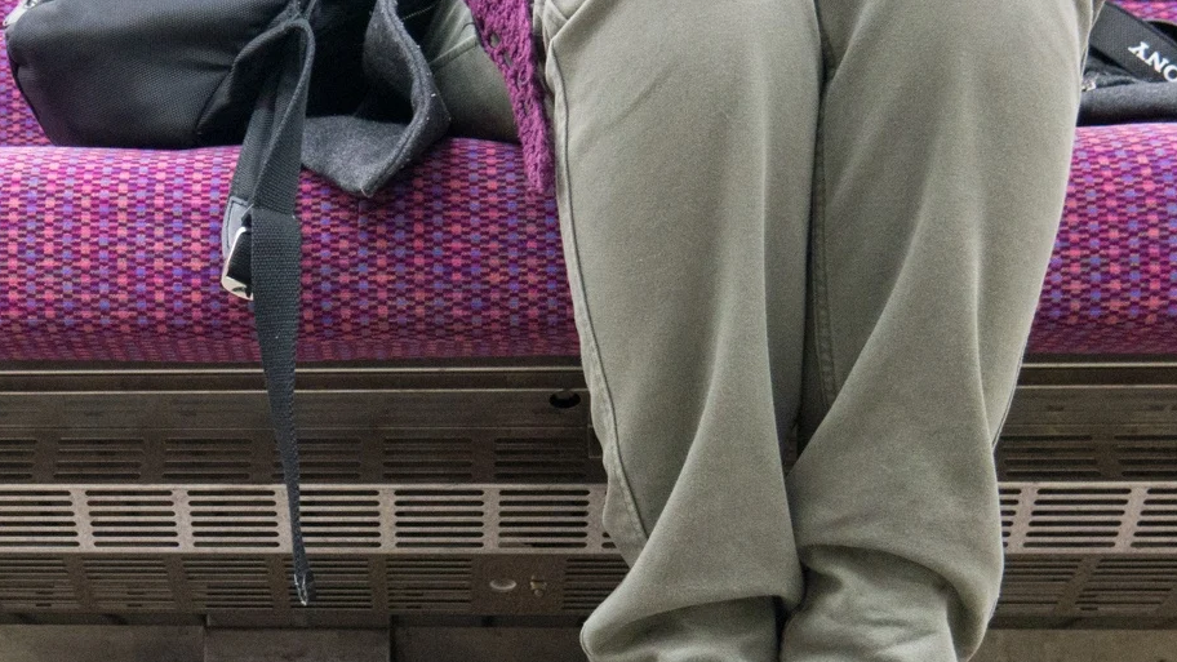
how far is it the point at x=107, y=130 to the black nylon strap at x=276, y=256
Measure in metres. About 0.177 m, straight-line.
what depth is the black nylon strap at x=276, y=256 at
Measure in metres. 0.997 m.
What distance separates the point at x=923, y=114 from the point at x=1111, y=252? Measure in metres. roughly 0.209 m
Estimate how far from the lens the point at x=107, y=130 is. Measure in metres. The point at x=107, y=130 sits about 1.099 m away.
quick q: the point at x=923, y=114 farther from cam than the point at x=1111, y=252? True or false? False.
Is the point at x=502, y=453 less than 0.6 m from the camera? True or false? False.
